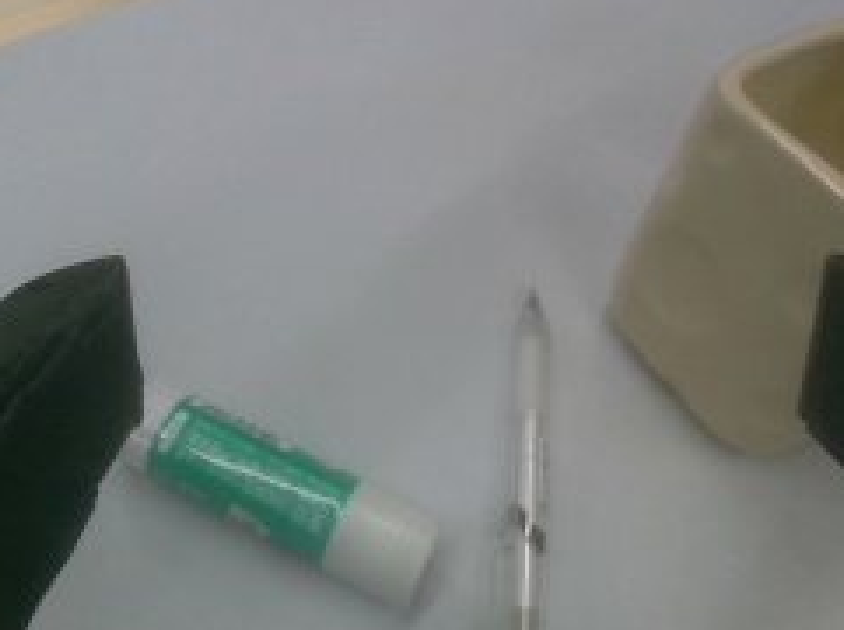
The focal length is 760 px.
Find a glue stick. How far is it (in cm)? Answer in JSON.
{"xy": [306, 505], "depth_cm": 20.1}
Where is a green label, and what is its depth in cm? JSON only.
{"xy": [229, 463], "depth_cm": 20.7}
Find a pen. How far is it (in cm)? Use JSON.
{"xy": [527, 526], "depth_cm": 21.9}
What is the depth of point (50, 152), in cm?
30.7
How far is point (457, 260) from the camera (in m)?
0.293
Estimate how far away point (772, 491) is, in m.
0.243
